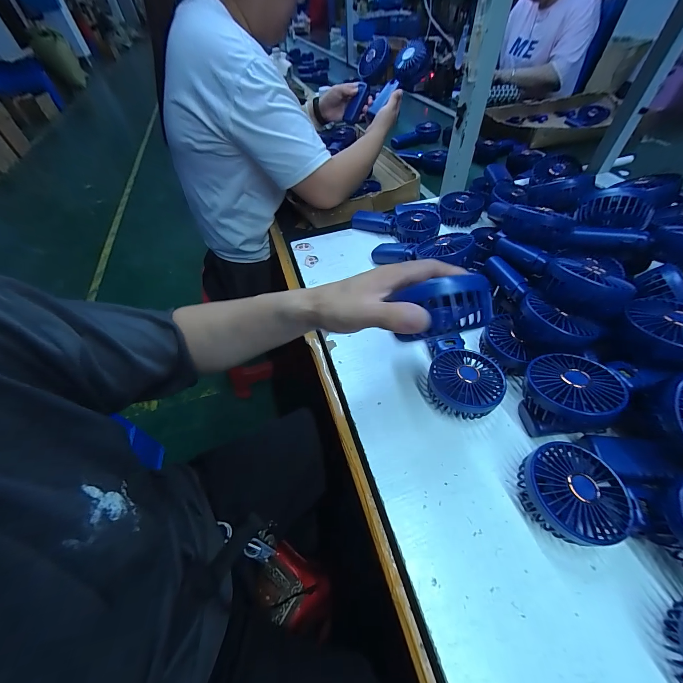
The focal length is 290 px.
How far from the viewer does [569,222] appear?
0.406 m

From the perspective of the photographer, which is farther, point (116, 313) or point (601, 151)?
point (601, 151)

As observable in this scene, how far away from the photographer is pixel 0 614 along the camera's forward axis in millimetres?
170

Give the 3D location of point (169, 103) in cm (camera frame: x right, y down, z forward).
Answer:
(-32.4, -45.0, 55.1)

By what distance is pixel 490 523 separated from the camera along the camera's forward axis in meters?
0.295

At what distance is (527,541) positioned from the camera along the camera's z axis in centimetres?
28.5

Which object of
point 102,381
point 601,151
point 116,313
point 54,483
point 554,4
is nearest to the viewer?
point 54,483

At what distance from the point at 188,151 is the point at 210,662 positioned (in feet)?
2.639

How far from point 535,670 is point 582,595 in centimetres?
7.4

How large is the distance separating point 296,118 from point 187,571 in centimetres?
71.9

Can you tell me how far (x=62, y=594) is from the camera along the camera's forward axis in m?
0.204

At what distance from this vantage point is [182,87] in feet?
1.733

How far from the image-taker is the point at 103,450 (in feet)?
0.865

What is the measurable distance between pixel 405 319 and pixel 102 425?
0.284 m

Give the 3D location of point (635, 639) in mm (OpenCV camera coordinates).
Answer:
(242, 245, 241)

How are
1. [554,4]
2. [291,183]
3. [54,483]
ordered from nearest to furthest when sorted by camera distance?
1. [54,483]
2. [291,183]
3. [554,4]

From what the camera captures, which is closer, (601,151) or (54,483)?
(54,483)

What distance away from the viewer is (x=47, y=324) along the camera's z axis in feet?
0.731

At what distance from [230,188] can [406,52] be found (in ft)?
1.689

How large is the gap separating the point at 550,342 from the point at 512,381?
7.1cm

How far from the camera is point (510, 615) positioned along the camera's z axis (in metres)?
0.252

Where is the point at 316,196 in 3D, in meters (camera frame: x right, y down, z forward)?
(-0.051, -0.296, 0.596)

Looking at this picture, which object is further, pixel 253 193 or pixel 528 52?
pixel 528 52
